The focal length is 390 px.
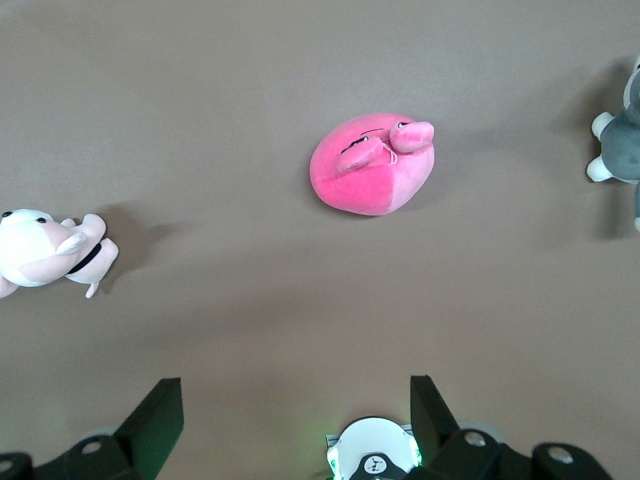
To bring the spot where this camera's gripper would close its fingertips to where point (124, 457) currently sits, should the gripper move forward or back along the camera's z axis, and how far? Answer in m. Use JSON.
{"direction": "back", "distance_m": 0.061}

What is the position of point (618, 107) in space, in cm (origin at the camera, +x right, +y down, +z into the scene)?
(48.6, -22.0, 63.0)

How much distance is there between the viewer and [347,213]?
0.679 meters

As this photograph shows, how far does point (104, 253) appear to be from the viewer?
670 mm

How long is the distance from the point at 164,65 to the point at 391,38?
0.378m

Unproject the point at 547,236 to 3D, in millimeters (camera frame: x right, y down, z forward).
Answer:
(395, -9, 675)

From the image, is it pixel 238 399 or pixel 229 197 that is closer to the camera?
pixel 229 197

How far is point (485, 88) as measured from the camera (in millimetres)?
632

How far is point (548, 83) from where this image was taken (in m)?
0.627

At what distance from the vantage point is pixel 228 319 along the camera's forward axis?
28.50 inches

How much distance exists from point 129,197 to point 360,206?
0.416 metres

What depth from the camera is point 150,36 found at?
63.4 cm

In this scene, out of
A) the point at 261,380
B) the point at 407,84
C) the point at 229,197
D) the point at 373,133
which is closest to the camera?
the point at 373,133

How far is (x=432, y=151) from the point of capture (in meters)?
0.559

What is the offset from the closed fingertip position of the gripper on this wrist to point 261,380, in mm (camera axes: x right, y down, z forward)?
(-107, 209, 582)

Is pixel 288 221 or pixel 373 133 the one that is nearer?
pixel 373 133

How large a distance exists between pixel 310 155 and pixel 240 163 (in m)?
0.122

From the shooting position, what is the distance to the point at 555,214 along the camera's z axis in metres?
0.667

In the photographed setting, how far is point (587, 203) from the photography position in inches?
26.04

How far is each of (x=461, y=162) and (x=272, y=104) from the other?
334mm

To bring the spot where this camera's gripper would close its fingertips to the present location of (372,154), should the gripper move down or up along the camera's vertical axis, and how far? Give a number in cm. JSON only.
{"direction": "up", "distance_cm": 16.7}

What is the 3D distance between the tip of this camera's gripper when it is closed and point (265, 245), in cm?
54.1

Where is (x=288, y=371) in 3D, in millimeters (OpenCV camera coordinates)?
(-65, 249, 740)

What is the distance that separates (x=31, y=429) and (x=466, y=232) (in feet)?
3.083

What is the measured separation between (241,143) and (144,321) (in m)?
0.382

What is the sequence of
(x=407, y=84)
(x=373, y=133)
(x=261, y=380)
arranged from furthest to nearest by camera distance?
(x=261, y=380)
(x=407, y=84)
(x=373, y=133)

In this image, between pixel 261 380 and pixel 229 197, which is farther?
pixel 261 380
